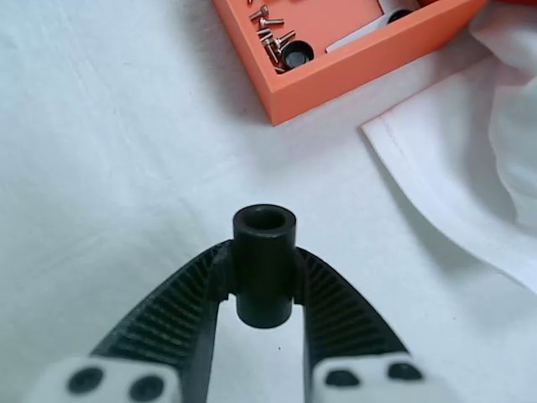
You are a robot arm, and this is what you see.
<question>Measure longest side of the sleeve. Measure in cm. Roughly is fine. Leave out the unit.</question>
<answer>4</answer>
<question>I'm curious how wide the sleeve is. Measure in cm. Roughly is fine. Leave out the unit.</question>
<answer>2</answer>
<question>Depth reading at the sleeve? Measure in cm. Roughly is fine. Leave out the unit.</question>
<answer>12</answer>
